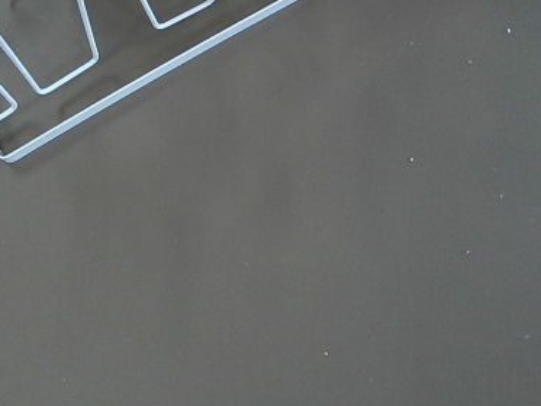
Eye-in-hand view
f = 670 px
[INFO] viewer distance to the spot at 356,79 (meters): 0.442
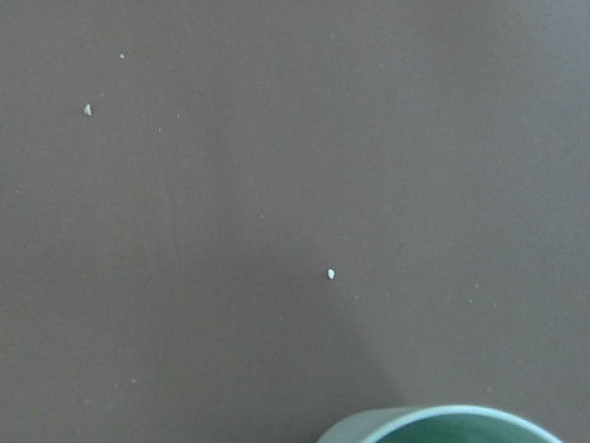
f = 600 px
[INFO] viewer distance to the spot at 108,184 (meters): 0.227
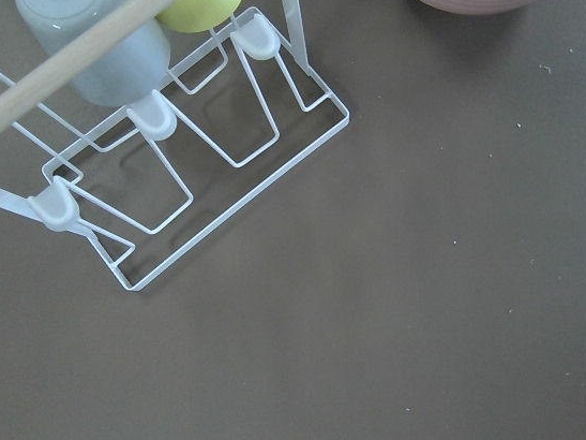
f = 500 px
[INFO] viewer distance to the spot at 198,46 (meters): 0.441
